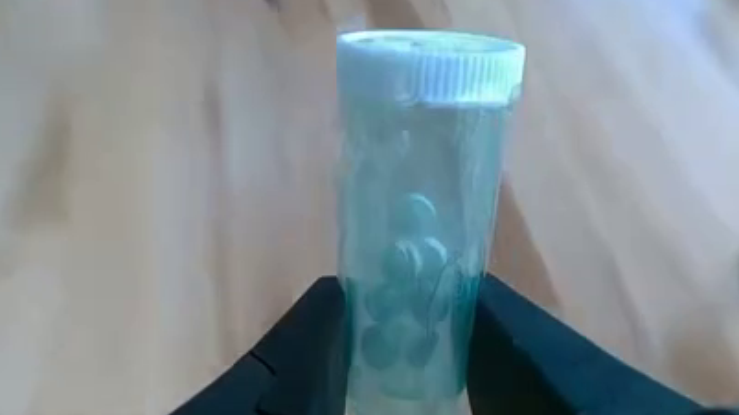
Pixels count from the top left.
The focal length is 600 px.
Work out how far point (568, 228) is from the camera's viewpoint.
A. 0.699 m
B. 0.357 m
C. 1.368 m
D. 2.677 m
B
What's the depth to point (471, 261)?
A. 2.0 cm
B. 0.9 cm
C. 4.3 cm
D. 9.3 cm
D
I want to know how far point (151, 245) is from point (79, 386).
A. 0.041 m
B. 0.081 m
B
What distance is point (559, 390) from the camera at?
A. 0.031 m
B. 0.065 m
B
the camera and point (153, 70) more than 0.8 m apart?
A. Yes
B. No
B
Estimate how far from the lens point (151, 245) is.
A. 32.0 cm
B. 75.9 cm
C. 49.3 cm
A
